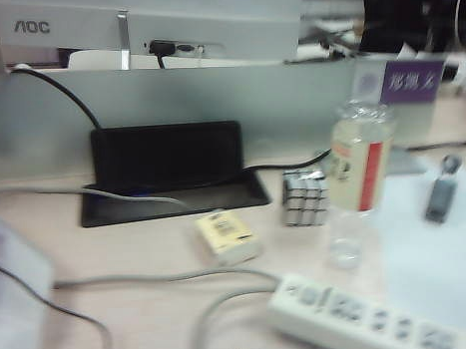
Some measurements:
> Depth of the black tray from the viewer?
A. 32.9 centimetres
B. 70.1 centimetres
B. 70.1 centimetres
> To grasp the small yellowish box, what opening width is needed?
A. 10.4 centimetres
B. 5.7 centimetres
B. 5.7 centimetres
> The mirrored cube and the power strip: which one is nearer to the camera?
A. the power strip
B. the mirrored cube
A. the power strip
